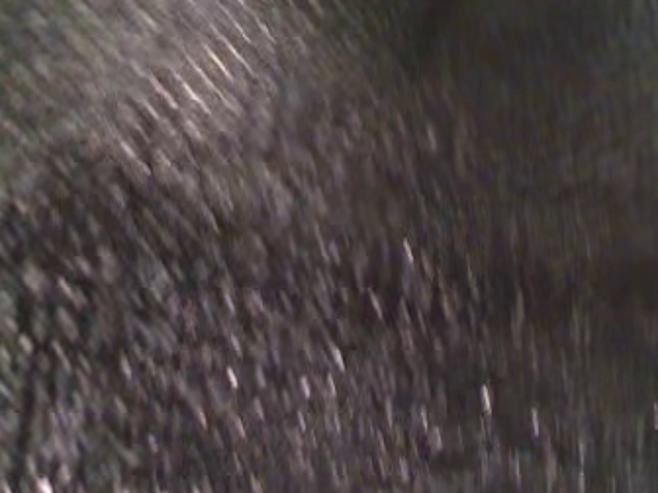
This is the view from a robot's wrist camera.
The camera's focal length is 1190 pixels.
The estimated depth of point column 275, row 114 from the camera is 44.1 cm.
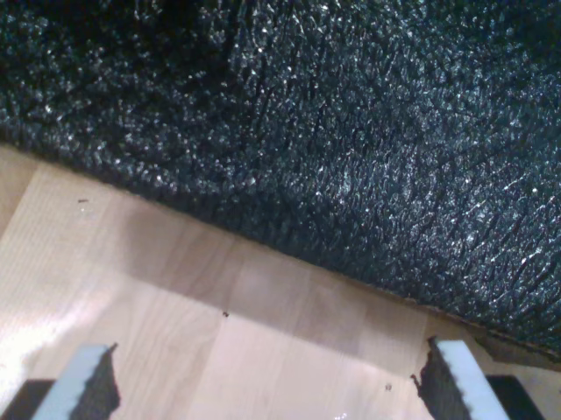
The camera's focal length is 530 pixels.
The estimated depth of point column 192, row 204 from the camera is 23.2 cm.
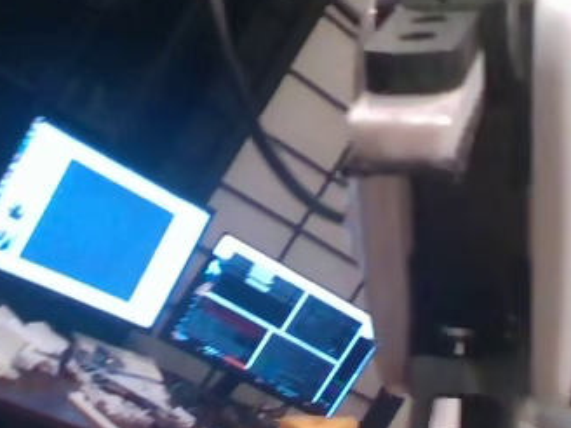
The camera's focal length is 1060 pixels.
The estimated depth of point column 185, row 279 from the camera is 245.0 cm.
